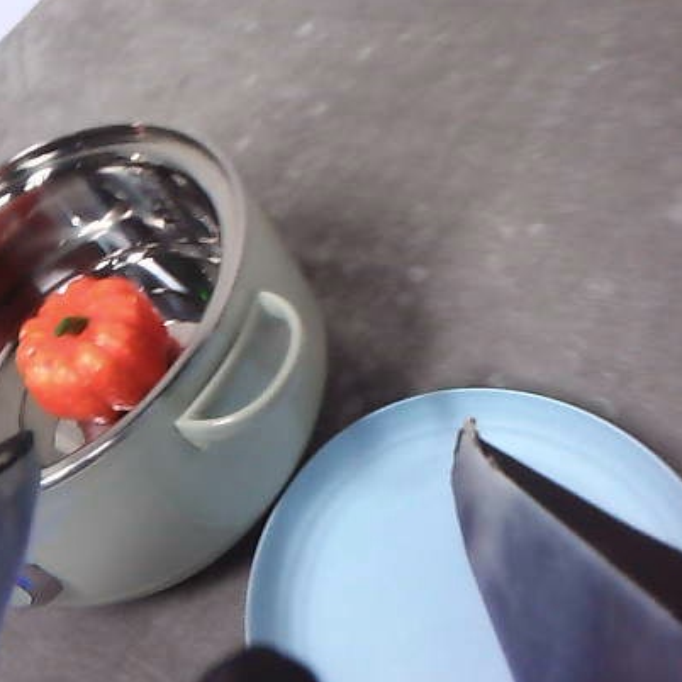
jaw tip to the shiny inner pot at (x=100, y=212) distance (m): 0.35
the plate at (x=363, y=589) lateral side vs the fingertips: right
Image vertical correction to aim the jaws at the plate at (x=363, y=589): down
